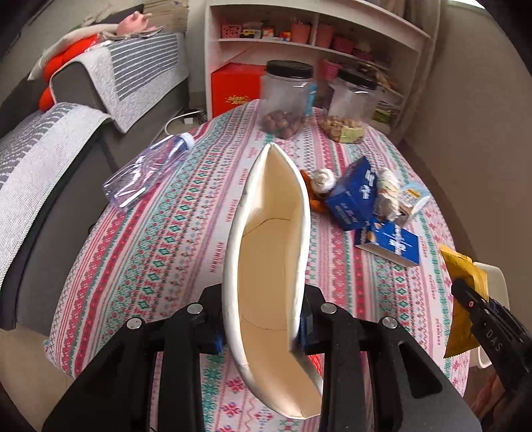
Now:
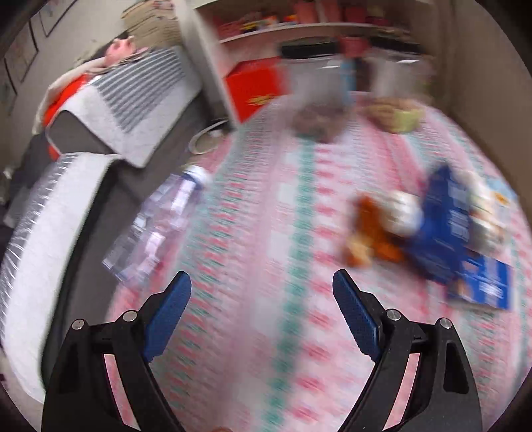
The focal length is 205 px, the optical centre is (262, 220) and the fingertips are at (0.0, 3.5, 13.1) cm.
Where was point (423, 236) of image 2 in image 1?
[337, 193]
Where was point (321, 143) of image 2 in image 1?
[280, 138]
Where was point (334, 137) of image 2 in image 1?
[291, 136]
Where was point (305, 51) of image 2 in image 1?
[285, 71]
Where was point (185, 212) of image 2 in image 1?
[173, 163]
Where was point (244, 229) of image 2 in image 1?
[216, 180]
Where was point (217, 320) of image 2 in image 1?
[186, 232]
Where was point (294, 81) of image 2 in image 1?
[270, 90]
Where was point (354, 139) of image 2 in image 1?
[306, 140]
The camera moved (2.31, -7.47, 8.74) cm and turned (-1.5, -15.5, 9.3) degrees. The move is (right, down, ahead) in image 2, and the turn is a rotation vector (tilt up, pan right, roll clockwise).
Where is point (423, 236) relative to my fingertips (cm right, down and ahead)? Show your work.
In image 1: (337, 193)
Lens distortion: too large to triangulate
Depth ≈ 12.7 cm
Right of the camera ≈ 13.0 cm
Down from the camera ≈ 1.3 cm
From the fingertips = (right, down, depth) - fingertips = (13.0, 1.3, 12.7) - (0.0, 3.5, 13.1) = (13.0, -2.2, -0.4) cm
Between the fingers? no
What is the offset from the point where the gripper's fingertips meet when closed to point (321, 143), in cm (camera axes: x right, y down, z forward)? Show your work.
In image 1: (280, 138)
Lens distortion: small
Without the rotation = (280, 138) rotated by (1.5, 15.5, -9.3) degrees = (324, 120)
Parallax in y = 120 - 143 = -23 px
Pixels from centre = 120 - 220 = -100 px
Depth = (focal length · move down - pixels from centre · move ahead) / parallax = (205 · (-7.47) - (-100) · 8.74) / (-23) = (-1531.35 - (-874)) / (-23) = -657.35 / (-23) = 28.6 cm
Right of the camera ≈ 8.8 cm
Down from the camera ≈ -11.5 cm
From the fingertips = (right, down, depth) - fingertips = (8.8, -11.5, 28.6) - (0.0, 3.5, 13.1) = (8.8, -15.0, 15.5) cm
Between the fingers? no
